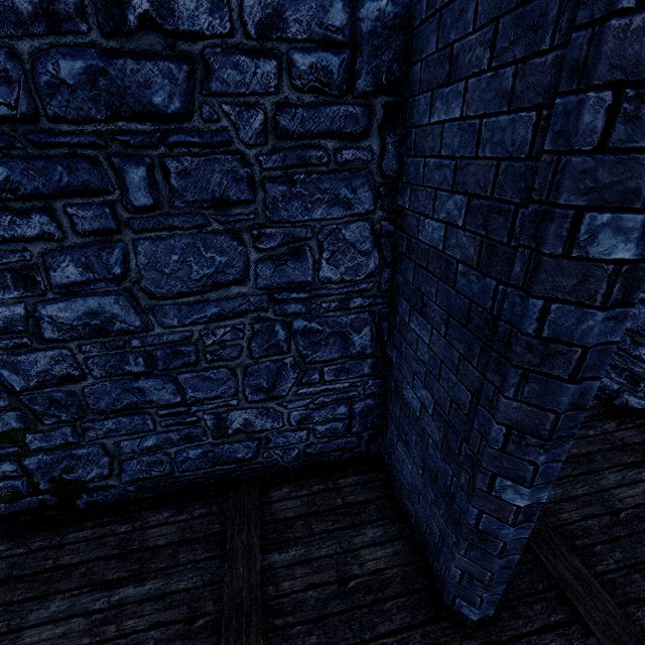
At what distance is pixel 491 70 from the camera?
60.4 inches

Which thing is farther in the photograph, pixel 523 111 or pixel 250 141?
pixel 250 141

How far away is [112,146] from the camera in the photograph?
2.24m

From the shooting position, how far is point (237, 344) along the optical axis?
311 cm

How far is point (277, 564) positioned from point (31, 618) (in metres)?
2.17

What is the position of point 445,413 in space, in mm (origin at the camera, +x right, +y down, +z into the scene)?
(908, 671, 2373)

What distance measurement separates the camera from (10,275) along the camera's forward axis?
2482 millimetres

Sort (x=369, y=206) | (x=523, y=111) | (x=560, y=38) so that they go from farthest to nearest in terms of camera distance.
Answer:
(x=369, y=206) > (x=523, y=111) > (x=560, y=38)

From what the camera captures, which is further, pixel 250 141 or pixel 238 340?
pixel 238 340

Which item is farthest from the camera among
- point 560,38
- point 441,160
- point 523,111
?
point 441,160

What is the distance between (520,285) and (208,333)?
8.23ft

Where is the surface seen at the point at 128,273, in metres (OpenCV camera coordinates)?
(-1.59, -0.40, 2.64)

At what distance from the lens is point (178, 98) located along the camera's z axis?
7.16 feet

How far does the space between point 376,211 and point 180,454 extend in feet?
10.8

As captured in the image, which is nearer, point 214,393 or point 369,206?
point 369,206

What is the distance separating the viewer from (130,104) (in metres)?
2.15

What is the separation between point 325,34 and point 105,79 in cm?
146

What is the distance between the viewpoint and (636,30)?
0.97 meters

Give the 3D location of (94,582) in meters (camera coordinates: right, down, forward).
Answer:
(-2.19, 2.48, 3.09)

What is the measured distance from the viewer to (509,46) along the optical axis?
1.42 metres

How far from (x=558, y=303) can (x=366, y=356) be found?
221cm

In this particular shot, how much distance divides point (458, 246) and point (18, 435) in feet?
13.9

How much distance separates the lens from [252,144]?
2.38 metres
